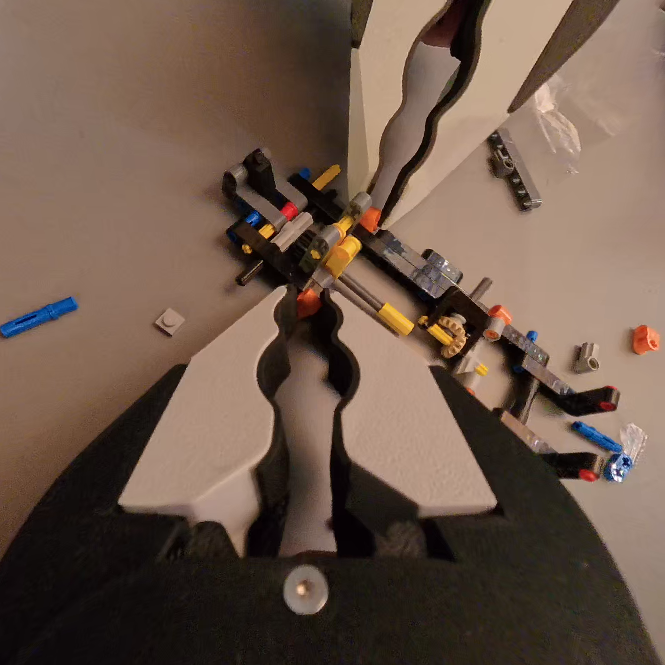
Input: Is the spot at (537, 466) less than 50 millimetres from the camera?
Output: No
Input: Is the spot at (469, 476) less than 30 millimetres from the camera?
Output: No
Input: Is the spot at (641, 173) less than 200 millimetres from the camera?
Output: No
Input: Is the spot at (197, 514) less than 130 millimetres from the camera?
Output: Yes
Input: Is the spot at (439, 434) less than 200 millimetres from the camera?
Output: Yes
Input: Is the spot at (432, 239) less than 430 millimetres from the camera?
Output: Yes
